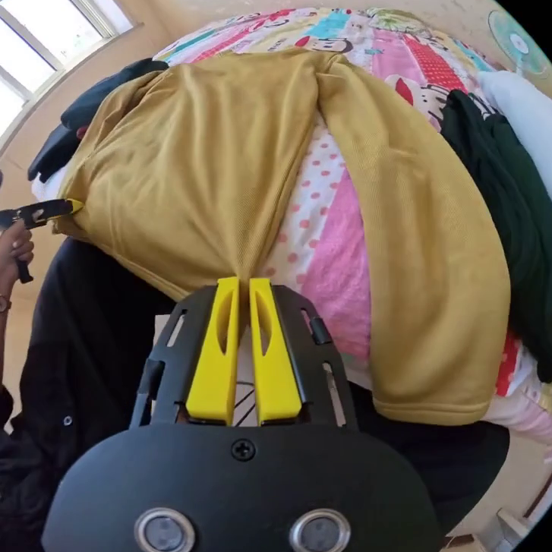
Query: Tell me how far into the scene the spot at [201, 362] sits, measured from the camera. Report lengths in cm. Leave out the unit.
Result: 7.0
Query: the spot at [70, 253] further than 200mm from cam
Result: Yes
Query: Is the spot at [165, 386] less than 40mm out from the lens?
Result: No
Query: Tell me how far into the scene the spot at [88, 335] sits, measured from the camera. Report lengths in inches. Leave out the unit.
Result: 9.7
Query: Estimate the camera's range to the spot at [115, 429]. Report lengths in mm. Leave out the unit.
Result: 205
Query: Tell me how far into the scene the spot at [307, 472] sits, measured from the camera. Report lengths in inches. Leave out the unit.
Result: 1.5
